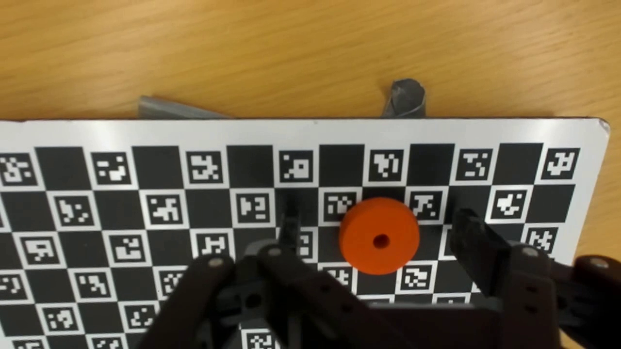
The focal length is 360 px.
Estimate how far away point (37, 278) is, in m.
0.17
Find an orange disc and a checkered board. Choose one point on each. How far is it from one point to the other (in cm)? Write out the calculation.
Orange disc: at (378, 235), depth ≈ 16.6 cm
Checkered board: at (134, 195), depth ≈ 16.0 cm
Difference in the image plane ≈ 11.2 cm
Depth difference = 16.6 − 16.0 = 0.6 cm
Total distance = √(difference in the image plane² + depth difference²) = √(11.2² + 0.6²) = 11.2 cm
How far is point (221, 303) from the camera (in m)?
0.10
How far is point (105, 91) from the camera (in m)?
0.16
